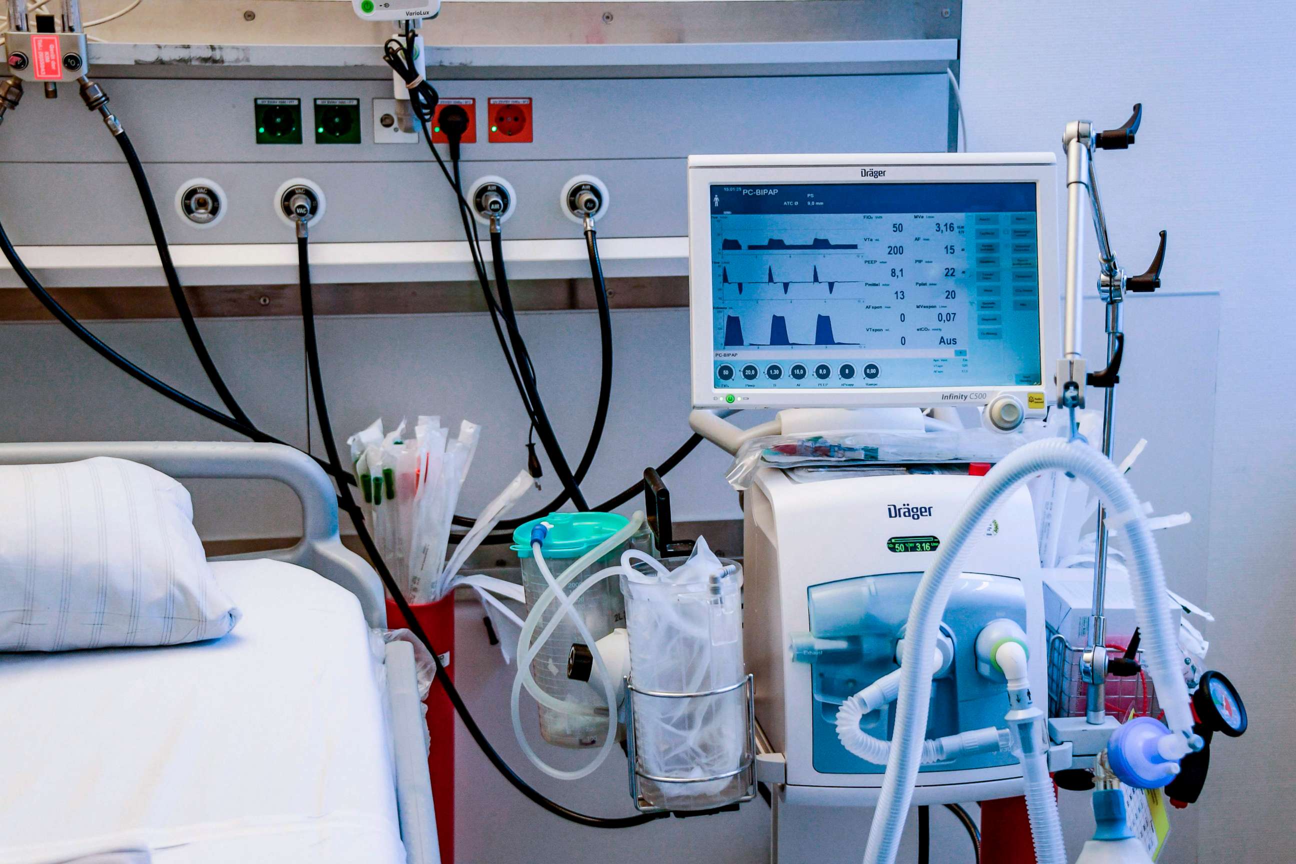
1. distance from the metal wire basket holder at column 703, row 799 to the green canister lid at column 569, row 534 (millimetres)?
351 millimetres.
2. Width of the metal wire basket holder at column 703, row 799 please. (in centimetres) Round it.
14 centimetres.
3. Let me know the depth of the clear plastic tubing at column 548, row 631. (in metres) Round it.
1.42 metres.
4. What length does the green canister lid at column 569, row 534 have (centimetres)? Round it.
14 centimetres.
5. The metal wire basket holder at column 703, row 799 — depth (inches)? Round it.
54 inches.
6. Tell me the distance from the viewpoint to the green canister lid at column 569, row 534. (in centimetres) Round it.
151 centimetres.
